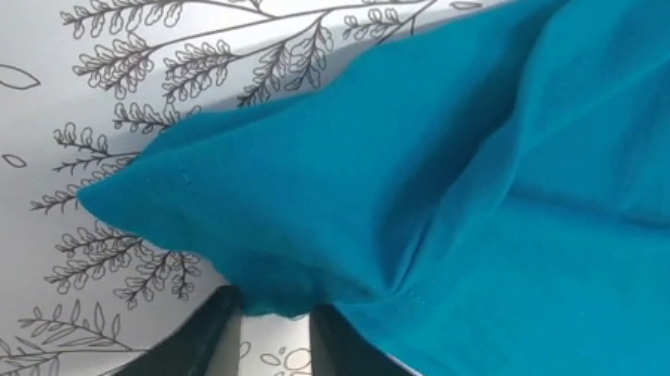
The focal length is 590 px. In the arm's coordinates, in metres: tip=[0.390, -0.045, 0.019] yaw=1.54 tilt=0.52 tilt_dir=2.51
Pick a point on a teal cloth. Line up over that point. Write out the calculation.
Teal cloth: at (520, 192)
Where the gripper would land: (267, 296)
Offset right in the image ≈ 0.072 m
Offset up in the image ≈ 0.020 m
Image right, in the arm's axes = (cos(yaw), sin(yaw)) = (cos(1.54), sin(1.54)) = (0.031, 1.000)
Image up, in the arm's axes = (-sin(yaw), cos(yaw)) = (-1.000, 0.031)
Move = offset right × image right + offset up × image up = 0.072 × (0.031, 1.000) + 0.020 × (-1.000, 0.031) = (-0.018, 0.073) m
New position = tip + move = (0.390, -0.045) + (-0.018, 0.073) = (0.372, 0.028) m
Length of the move = √((-0.018)² + 0.073²) = 0.075 m
Already lined up (within 0.02 m)? 0.075 ≥ 0.02, so no
